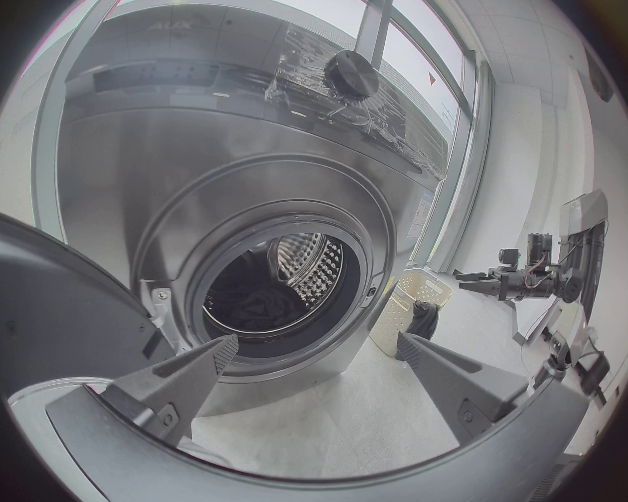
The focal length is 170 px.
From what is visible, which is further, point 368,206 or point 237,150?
point 368,206

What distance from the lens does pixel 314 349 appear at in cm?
37.2

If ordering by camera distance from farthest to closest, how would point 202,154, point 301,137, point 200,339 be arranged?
point 200,339 → point 301,137 → point 202,154

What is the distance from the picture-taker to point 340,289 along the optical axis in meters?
0.38

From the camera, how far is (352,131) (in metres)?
0.16

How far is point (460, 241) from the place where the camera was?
5.577 ft

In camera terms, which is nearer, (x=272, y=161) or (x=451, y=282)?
(x=272, y=161)

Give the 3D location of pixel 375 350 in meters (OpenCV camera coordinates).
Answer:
(0.302, 0.493, 0.735)

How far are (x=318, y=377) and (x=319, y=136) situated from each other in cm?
63.5

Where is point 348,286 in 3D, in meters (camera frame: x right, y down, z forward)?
(0.074, 0.076, 0.355)

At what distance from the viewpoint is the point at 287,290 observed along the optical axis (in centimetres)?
50.0

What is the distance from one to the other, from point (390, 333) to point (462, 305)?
1217mm

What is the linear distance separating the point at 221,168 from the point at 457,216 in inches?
88.02

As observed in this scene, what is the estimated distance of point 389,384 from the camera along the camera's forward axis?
1.869 ft

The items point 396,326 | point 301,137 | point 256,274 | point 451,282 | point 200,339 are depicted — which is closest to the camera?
point 301,137

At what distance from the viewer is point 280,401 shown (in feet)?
1.49

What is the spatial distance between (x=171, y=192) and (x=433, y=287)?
1.10m

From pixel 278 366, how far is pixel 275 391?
0.16m

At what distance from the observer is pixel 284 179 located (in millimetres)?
168

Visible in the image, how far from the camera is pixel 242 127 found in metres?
0.12

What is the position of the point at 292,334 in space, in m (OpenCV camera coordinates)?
(-0.051, 0.204, 0.385)

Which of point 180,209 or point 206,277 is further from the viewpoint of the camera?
point 206,277
